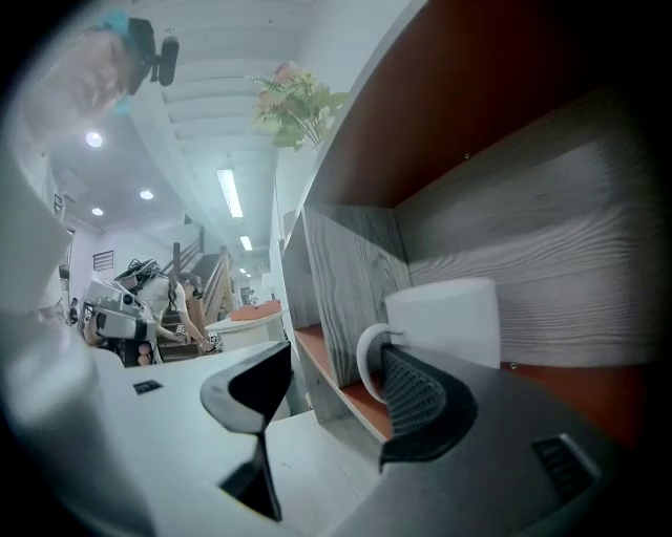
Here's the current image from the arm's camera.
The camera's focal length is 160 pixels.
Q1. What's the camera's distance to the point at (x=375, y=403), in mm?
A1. 114

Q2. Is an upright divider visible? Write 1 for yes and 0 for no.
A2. 1

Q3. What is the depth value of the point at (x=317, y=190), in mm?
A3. 148

